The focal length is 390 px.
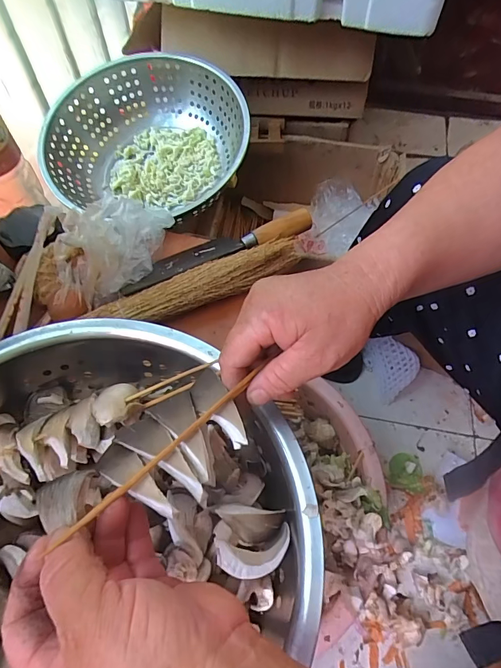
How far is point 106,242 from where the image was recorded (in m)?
0.463

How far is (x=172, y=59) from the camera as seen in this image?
0.657 m

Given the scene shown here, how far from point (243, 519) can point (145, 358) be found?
0.175 metres

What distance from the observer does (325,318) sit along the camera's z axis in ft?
0.784

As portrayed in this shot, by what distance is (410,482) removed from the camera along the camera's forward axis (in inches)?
26.03

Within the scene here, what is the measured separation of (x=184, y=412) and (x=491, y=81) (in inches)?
54.28

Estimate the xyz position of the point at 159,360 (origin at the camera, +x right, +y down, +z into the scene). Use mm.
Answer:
(-89, 26, 383)

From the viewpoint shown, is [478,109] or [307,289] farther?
[478,109]

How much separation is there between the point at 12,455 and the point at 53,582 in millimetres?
169

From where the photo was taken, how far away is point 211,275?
482 millimetres

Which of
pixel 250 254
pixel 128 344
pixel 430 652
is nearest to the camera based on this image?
pixel 128 344

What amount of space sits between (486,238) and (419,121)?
1142 millimetres

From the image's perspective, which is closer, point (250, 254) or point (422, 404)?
point (250, 254)

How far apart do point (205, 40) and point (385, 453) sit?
2.557ft

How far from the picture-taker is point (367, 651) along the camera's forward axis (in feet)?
1.822

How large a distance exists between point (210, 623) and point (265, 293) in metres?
0.174

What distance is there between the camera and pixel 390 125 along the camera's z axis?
116.9cm

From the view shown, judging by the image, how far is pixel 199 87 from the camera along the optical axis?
0.683 m

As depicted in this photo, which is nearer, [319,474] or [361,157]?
[319,474]

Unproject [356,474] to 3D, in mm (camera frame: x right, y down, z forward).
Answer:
(141, 187, 520)

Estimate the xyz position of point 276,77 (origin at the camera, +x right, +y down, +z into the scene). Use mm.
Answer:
(47, -474, 718)

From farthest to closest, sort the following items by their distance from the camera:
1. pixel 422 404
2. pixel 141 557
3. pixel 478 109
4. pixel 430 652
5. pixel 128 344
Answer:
pixel 478 109 → pixel 422 404 → pixel 430 652 → pixel 128 344 → pixel 141 557

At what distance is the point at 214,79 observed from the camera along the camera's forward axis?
2.139ft
